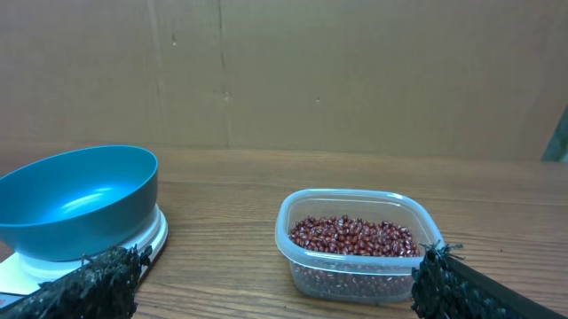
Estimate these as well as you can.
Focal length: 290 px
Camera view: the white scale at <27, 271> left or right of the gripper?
left
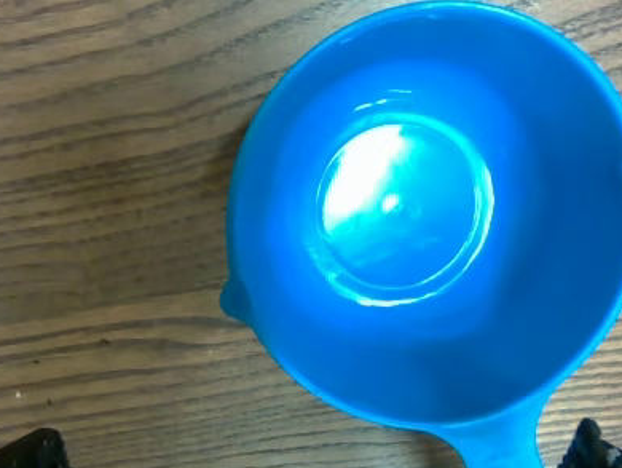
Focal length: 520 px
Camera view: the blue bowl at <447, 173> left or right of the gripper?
right
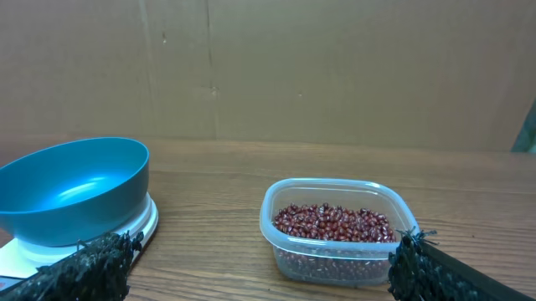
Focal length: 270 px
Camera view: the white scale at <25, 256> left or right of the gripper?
left
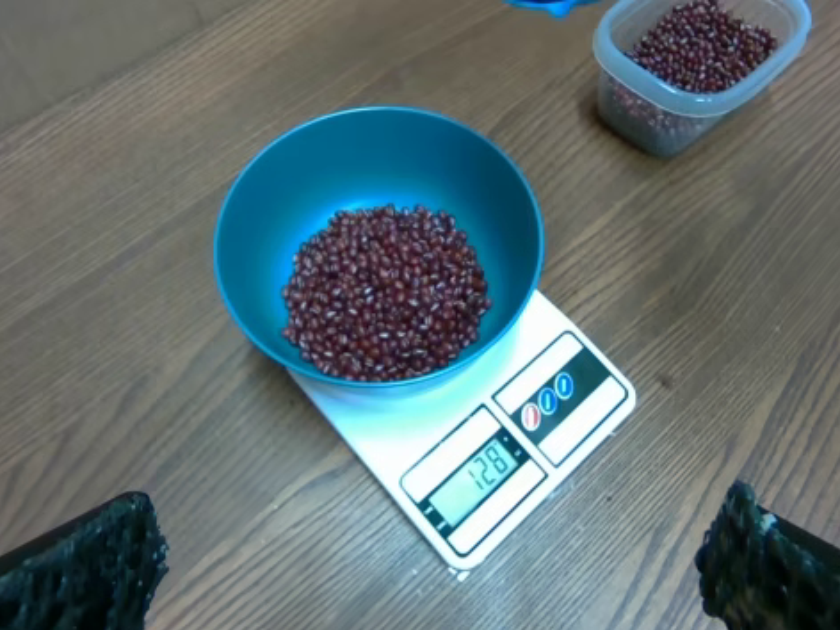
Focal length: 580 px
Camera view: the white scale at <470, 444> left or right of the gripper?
right
